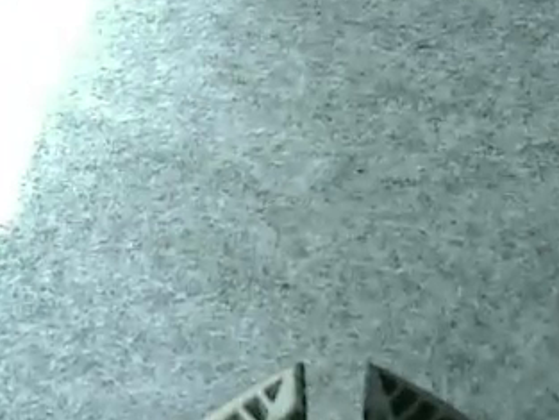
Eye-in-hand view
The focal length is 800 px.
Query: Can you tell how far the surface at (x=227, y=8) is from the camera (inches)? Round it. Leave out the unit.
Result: 12
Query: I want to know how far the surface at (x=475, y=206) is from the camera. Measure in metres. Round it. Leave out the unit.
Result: 0.23
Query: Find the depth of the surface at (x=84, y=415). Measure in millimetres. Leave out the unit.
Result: 206
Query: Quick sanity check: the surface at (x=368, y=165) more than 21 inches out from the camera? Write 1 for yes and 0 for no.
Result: 0
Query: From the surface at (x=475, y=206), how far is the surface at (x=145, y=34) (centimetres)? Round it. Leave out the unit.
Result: 14
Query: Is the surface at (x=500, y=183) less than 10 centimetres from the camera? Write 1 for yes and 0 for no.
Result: 0
